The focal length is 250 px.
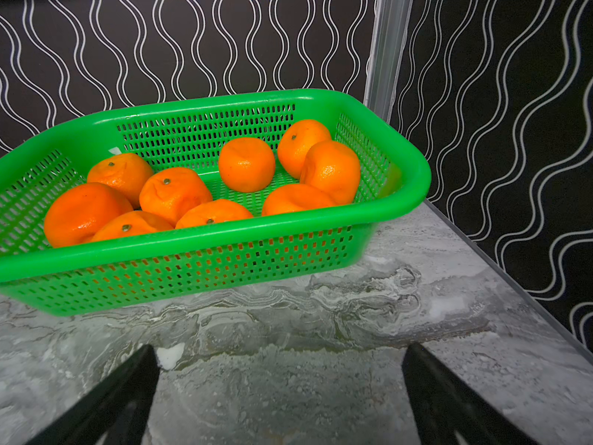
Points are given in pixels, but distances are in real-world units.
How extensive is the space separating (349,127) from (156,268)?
247mm

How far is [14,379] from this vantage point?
0.18m

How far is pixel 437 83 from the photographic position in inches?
13.90

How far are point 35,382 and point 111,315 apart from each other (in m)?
0.06

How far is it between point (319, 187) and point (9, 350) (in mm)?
301

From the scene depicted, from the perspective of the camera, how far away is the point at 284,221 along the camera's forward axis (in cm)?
15.6

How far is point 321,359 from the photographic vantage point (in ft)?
0.63

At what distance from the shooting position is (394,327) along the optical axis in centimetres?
21.1

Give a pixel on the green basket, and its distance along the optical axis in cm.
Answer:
[185,238], 14.6 cm

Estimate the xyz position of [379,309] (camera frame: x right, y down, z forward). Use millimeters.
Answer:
(71, 70, 221)

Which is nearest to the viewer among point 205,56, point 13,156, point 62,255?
point 62,255

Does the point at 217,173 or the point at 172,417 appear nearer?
the point at 172,417

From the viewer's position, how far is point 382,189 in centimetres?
23.6

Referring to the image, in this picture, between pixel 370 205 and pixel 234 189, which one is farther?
pixel 234 189

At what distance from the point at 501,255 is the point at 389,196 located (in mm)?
222

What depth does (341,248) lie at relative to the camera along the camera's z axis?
0.684ft

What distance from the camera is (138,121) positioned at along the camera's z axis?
0.32 m

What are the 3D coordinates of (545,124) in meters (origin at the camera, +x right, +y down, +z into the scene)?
(0.226, -0.083, 0.238)
